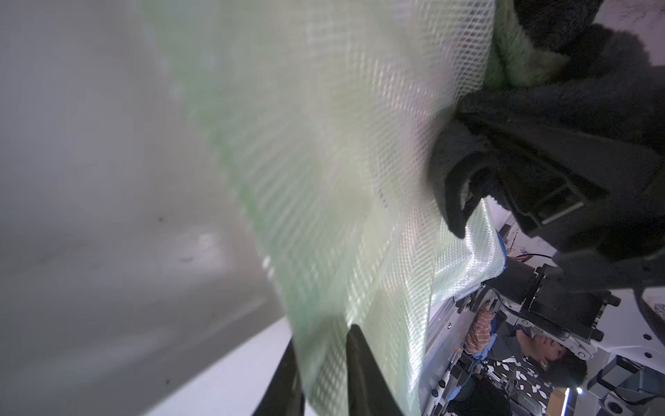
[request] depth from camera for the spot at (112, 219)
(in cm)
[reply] ~5.1 cm.
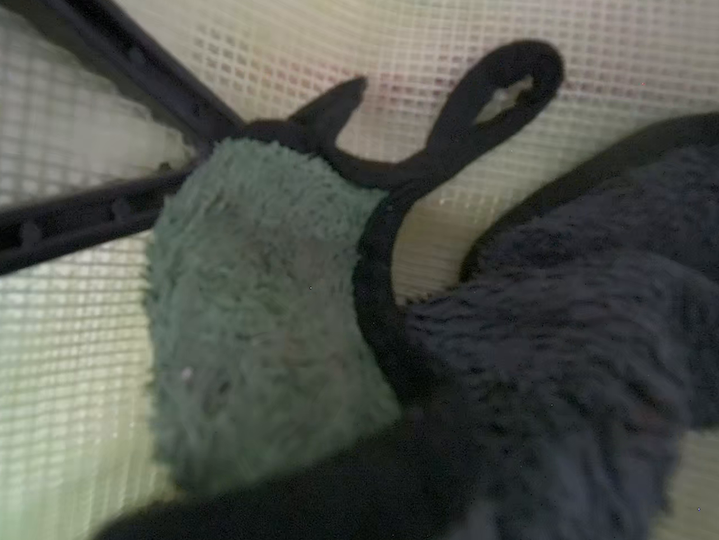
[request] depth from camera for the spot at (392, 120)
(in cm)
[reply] ~9.6 cm.
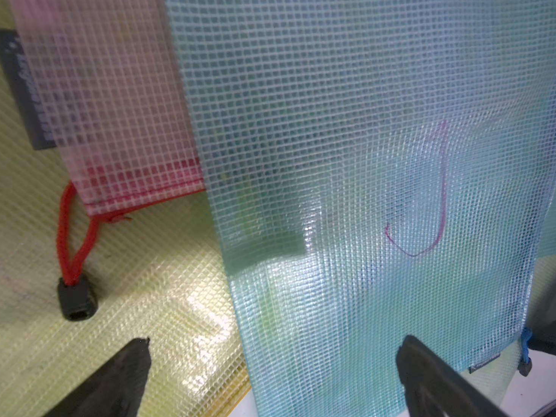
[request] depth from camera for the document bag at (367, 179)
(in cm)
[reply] ~12.6 cm.
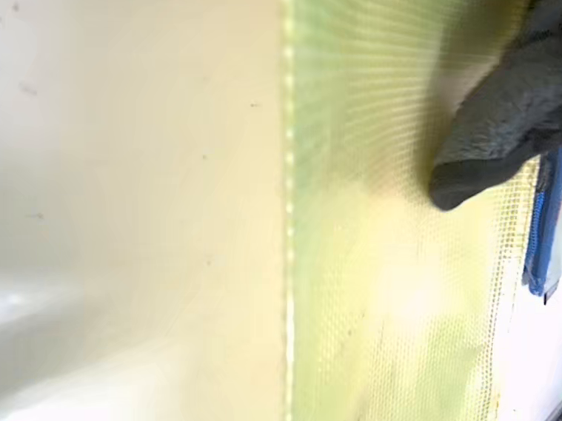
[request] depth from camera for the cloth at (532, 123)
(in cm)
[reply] ~16.7 cm.
